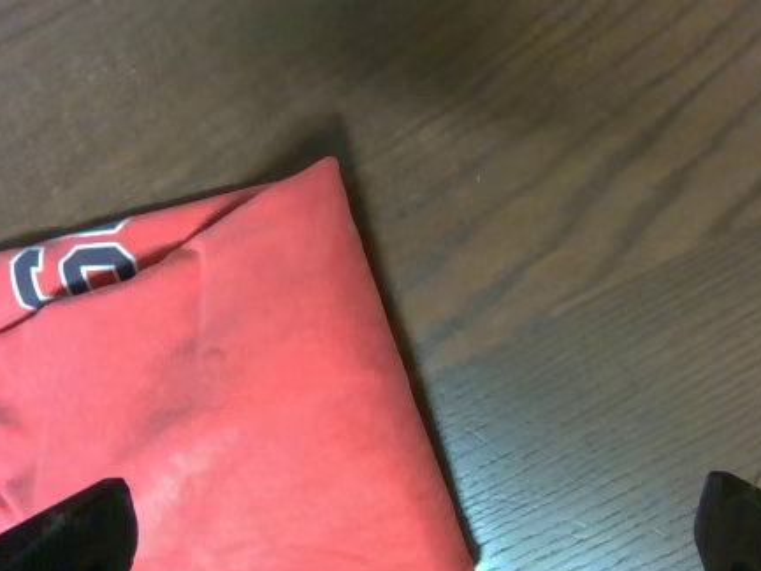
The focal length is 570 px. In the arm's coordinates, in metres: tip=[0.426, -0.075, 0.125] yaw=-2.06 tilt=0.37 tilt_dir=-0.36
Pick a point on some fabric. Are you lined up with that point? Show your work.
Fabric: at (199, 378)
Going straight down, the gripper lands at: (429, 379)
Error right in the picture: about -0.080 m
Error up in the picture: about 0.005 m
Picture right, in the arm's axes = (cos(yaw), sin(yaw)) = (cos(-2.06), sin(-2.06)) = (-0.470, -0.883)
Picture up, in the arm's axes = (-sin(yaw), cos(yaw)) = (0.883, -0.470)
Move = error right * picture right + error up * picture up = -0.080 * (-0.470, -0.883) + 0.005 * (0.883, -0.470) = (0.042, 0.068) m
New position = tip + move = (0.426, -0.075) + (0.042, 0.068) = (0.468, -0.007) m
Distance to move = sqrt(0.042^2 + 0.068^2) = 0.080 m
Lined up (within 0.02 m)? 0.080 >= 0.02, so no
